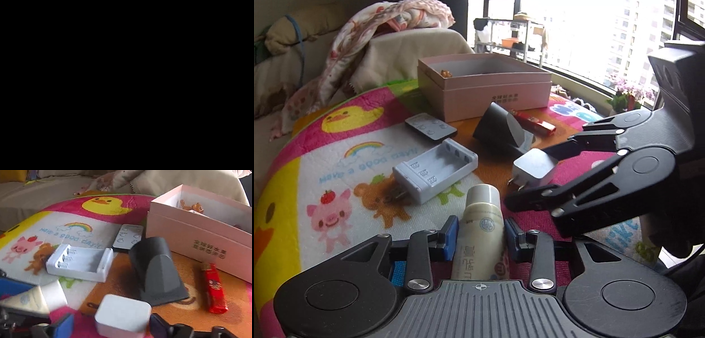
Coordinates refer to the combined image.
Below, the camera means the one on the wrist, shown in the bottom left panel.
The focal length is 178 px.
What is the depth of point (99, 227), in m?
0.315
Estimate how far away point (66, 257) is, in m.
0.225
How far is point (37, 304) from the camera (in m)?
0.154
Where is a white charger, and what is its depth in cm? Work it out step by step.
Position in the image: (122, 318)
Endpoints: (96, 311), (147, 325)
Size in the image = √((147 − 96)² + (325 − 311)²) = 53 px
True size ≈ 4.1 cm
Distance = focal length × true size ÷ size in the image = 178 × 4.1 ÷ 53 = 13.8 cm
